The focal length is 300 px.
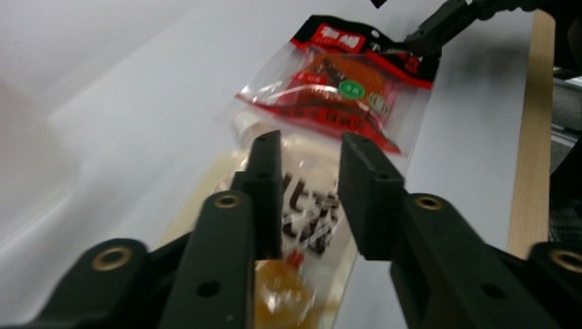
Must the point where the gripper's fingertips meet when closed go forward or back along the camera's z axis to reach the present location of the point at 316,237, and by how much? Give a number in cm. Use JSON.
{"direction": "forward", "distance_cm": 3.1}

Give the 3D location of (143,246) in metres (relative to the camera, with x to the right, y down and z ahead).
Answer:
(-0.032, 0.018, 0.064)

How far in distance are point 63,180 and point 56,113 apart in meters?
0.059

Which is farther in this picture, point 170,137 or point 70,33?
point 70,33

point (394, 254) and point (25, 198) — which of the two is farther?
point (25, 198)

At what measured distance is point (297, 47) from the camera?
10.23 inches

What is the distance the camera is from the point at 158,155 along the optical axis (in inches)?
7.24

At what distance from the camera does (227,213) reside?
7.2 centimetres

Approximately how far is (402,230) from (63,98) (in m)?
0.237

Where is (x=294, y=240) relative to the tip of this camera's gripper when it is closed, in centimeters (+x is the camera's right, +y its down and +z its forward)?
(-0.8, 3.3, 2.7)

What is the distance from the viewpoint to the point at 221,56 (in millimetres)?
245

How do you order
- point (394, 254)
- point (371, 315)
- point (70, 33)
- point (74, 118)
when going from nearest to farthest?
point (394, 254)
point (371, 315)
point (74, 118)
point (70, 33)

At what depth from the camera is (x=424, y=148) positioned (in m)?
0.202

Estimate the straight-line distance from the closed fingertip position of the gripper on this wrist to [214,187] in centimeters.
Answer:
7.8

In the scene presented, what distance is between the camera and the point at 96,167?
6.91 inches

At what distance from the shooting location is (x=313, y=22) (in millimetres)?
279

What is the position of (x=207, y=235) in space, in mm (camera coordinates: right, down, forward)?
(-18, 15, 65)

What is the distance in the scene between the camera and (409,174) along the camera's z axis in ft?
0.616

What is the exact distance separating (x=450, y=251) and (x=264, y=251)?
0.048m

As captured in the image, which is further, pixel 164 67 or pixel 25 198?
pixel 164 67

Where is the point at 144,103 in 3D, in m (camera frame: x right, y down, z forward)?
(-0.103, -0.043, 0.209)

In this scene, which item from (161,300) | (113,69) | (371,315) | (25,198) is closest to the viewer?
(161,300)

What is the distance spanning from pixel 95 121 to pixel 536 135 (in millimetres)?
309

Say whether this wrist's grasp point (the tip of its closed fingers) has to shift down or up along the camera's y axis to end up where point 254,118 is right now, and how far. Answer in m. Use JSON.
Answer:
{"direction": "up", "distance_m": 0.034}

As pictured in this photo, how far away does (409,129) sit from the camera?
211 millimetres

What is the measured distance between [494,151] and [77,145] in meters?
0.274

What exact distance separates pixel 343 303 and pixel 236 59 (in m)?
0.197
